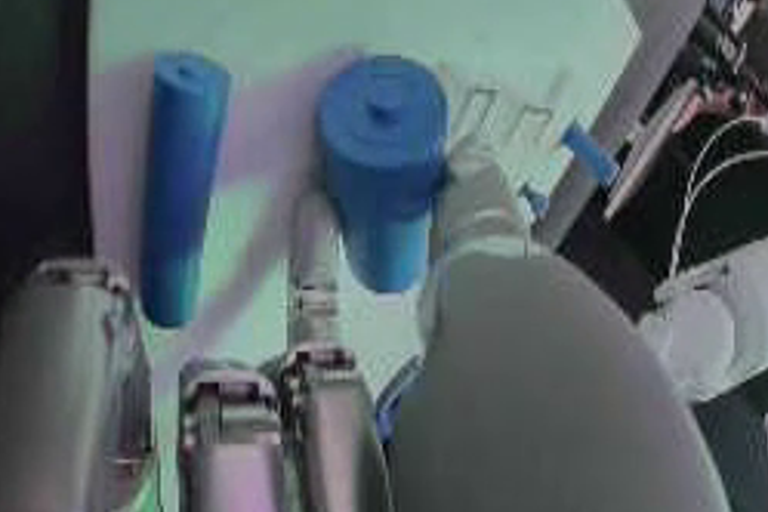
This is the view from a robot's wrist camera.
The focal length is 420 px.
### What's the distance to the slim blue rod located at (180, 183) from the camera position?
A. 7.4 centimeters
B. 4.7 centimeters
A

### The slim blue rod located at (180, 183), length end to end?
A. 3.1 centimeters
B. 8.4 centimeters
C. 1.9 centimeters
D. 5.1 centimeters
D

